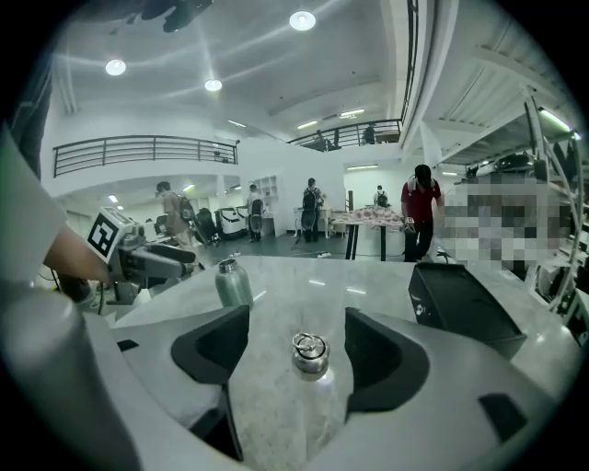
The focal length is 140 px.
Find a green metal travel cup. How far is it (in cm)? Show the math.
Pixel: (232, 282)
Edges: (216, 288), (249, 280)
Size in the image = √((249 − 216)² + (288 − 280)²) = 34 px
Actual size ≈ 7.3 cm
Depth = focal length × actual size / size in the image = 140 × 7.3 / 34 = 30.1 cm
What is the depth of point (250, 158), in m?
4.67
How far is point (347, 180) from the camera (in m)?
5.76
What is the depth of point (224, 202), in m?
5.07
